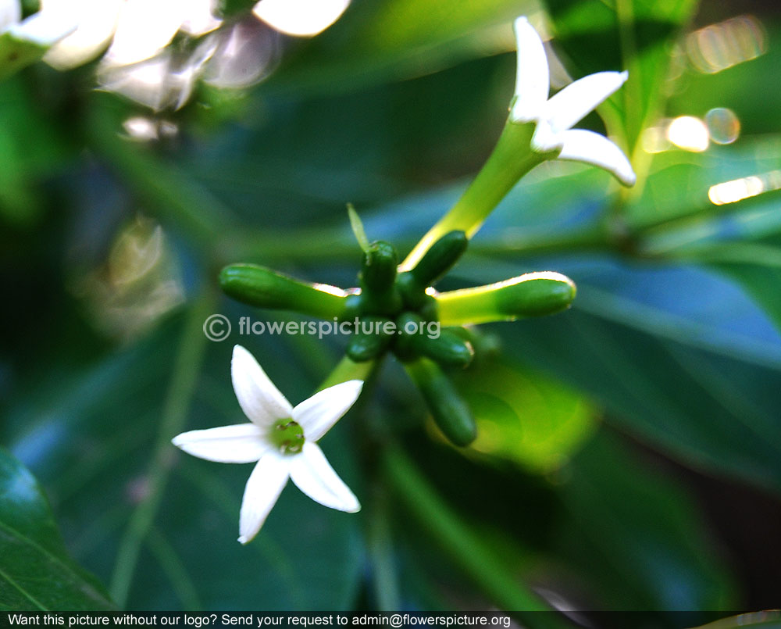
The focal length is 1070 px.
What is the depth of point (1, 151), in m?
0.120
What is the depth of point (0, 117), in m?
0.124
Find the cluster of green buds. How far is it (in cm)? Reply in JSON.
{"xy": [408, 315], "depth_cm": 9.2}
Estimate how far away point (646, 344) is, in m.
0.132
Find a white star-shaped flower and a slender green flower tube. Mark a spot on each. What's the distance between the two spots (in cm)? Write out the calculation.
White star-shaped flower: at (277, 442), depth ≈ 8.6 cm
Slender green flower tube: at (533, 138), depth ≈ 8.7 cm
Offset in the image plane ≈ 3.2 cm
Depth offset = 8.7 − 8.6 = 0.1 cm
Total distance = √(offset in the image plane² + depth offset²) = √(3.2² + 0.1²) = 3.2 cm
